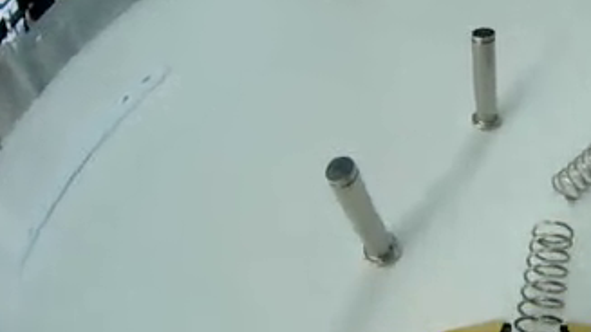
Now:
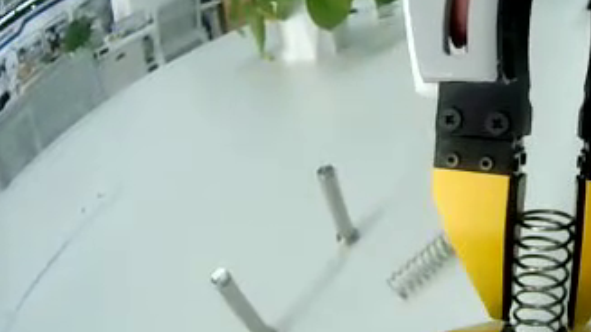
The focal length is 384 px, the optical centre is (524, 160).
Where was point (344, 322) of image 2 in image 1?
[492, 228]
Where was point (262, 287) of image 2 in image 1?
[372, 180]
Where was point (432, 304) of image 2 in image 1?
out of view
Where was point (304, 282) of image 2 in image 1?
[431, 174]
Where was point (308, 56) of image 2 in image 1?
out of view
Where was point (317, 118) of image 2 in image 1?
out of view
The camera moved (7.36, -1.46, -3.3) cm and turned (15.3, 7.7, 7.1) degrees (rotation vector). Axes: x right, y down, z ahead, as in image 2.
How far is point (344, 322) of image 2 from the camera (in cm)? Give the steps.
In image 1: (492, 228)
Lens distortion: too large to triangulate
Depth by eye ≈ 19.0 cm
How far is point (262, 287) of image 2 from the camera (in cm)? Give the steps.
In image 1: (372, 180)
Lens distortion: too large to triangulate
Depth by eye ≈ 19.9 cm
